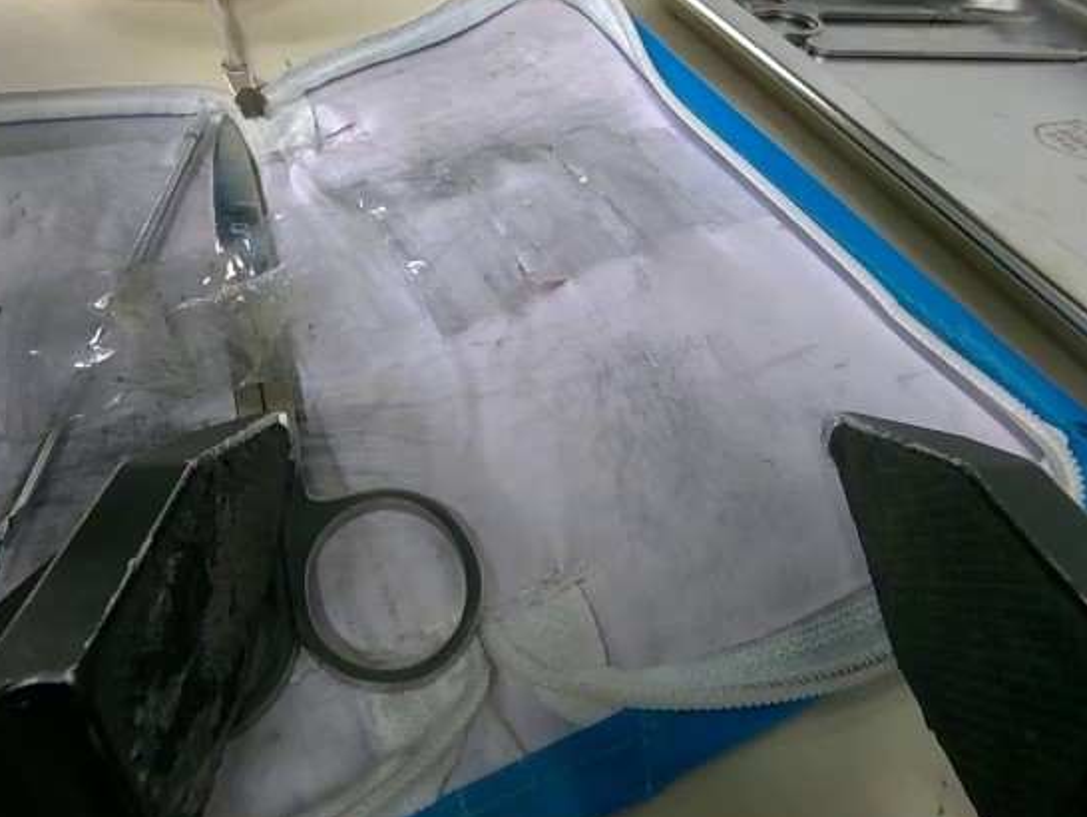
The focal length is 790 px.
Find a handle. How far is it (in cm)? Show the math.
Position in the image: (313, 523)
Opposite edges: (287, 571), (478, 603)
Size in the image = √((478 − 287)² + (603 − 571)²) = 194 px
Actual size ≈ 2.3 cm
Distance = focal length × actual size / size in the image = 790 × 2.3 / 194 = 9.4 cm
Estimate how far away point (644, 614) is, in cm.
9.2
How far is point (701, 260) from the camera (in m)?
0.13
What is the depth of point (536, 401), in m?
0.11
